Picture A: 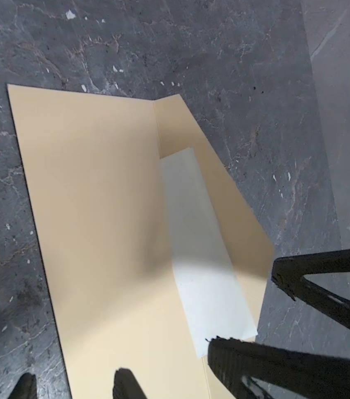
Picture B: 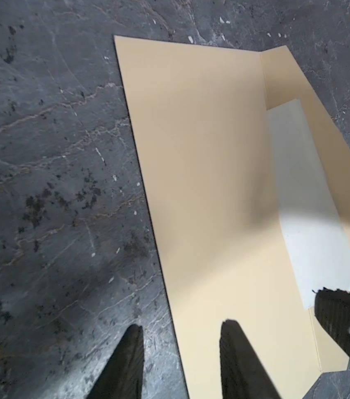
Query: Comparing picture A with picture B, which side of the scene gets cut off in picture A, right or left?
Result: Left.
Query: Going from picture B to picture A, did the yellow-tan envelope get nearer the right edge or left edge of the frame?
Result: Left edge.
